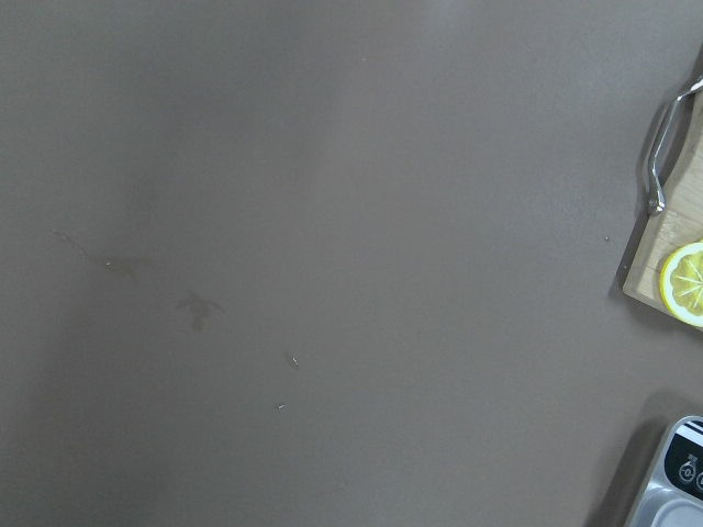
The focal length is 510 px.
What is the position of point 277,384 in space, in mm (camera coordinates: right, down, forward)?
(-49, 78, 336)

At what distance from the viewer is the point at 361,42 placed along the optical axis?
0.352 metres

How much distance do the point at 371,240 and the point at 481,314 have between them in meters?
0.092

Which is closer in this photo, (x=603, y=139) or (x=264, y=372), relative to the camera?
(x=264, y=372)

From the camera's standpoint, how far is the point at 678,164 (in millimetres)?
372

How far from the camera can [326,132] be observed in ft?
1.137

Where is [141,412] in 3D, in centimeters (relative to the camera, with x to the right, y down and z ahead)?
(-13.4, 9.3, 32.4)

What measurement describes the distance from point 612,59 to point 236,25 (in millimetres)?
271

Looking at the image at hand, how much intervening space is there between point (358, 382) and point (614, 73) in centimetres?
29.2

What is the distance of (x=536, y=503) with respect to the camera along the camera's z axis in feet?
1.160

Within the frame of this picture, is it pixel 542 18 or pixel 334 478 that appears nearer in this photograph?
pixel 334 478

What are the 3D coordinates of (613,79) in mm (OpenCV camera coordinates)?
(192, -138, 375)

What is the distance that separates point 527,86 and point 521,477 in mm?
276

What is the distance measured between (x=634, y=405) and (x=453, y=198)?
7.81 inches

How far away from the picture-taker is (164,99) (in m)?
0.334

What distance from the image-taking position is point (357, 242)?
0.346 m

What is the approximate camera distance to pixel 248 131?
0.340 meters

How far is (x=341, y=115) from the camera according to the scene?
0.348 metres

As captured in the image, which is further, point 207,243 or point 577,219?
point 577,219

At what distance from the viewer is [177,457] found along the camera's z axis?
326mm

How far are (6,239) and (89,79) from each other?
0.376ft
